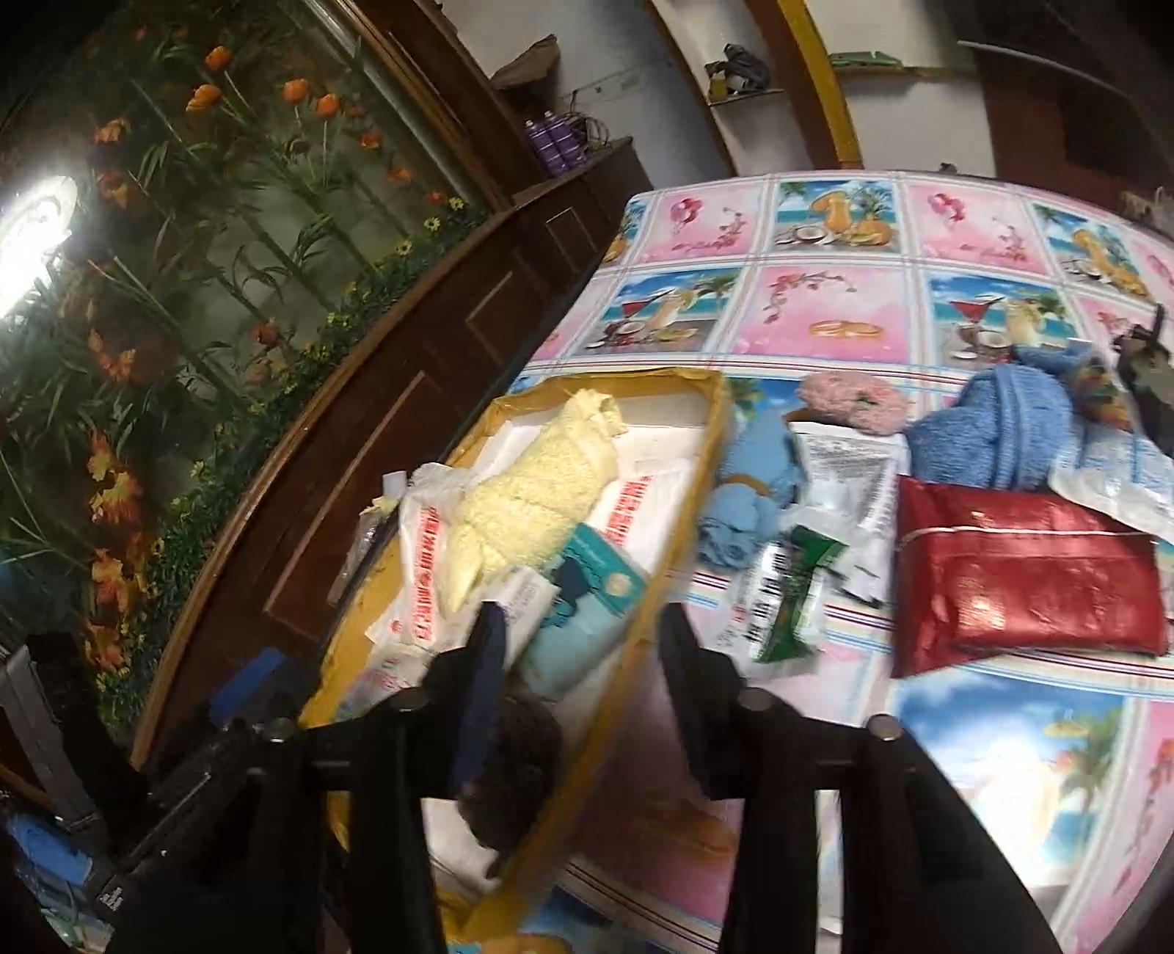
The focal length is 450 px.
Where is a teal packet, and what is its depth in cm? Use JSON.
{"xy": [588, 617], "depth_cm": 19.1}
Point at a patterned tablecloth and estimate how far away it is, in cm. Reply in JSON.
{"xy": [830, 309], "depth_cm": 26.8}
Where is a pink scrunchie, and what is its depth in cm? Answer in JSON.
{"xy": [852, 397], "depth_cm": 18.4}
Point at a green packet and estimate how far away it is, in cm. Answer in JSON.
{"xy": [793, 595], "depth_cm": 16.1}
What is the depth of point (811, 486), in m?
0.187
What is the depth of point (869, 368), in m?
0.225
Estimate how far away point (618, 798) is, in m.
0.162
